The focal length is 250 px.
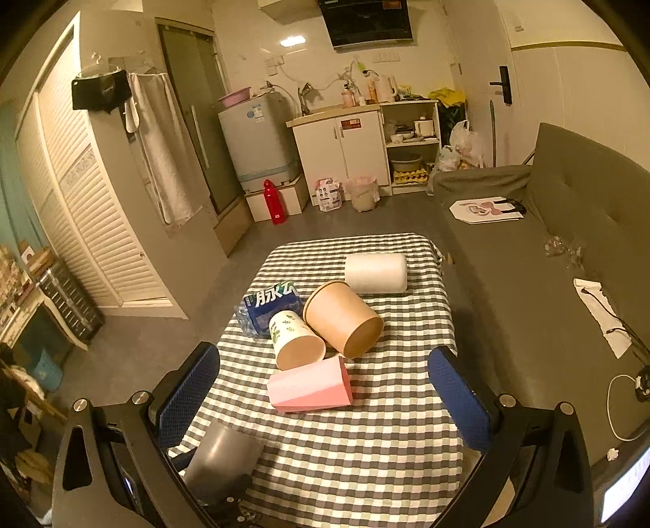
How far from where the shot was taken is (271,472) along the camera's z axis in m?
0.226

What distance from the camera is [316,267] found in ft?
1.797

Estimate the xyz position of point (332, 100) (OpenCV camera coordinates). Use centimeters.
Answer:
(7.3, -156.4, 189.6)

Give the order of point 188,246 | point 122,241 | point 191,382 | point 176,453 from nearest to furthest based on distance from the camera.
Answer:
point 191,382 → point 176,453 → point 122,241 → point 188,246

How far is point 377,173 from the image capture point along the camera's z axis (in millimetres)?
1913

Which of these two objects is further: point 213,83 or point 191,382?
point 213,83

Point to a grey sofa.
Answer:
(569, 243)

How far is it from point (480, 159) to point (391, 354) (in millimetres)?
1905

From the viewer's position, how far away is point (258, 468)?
23.1cm

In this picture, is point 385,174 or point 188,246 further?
point 385,174

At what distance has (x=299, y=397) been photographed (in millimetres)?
265

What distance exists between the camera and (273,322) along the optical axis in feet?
1.207

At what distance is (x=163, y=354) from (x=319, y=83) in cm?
241.2

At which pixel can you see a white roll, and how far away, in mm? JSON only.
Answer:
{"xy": [375, 273], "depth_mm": 404}

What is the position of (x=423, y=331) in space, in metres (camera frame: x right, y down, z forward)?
(0.149, 0.088, 0.351)

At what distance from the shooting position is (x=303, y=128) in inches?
69.22

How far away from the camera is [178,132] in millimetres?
1170

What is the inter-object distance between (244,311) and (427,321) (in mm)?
290

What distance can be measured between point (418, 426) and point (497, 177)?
120.9 centimetres
